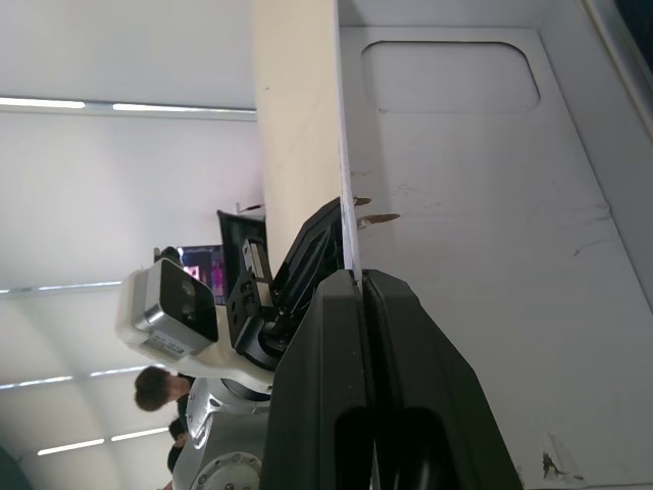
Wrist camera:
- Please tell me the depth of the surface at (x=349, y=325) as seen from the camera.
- 70 millimetres.
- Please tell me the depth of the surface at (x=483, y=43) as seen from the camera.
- 202 millimetres.
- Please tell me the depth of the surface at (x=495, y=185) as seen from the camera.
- 161 millimetres.
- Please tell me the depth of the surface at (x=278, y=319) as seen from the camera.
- 201 millimetres.
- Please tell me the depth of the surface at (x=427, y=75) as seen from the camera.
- 186 millimetres.
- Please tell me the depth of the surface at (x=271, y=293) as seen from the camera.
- 211 millimetres.
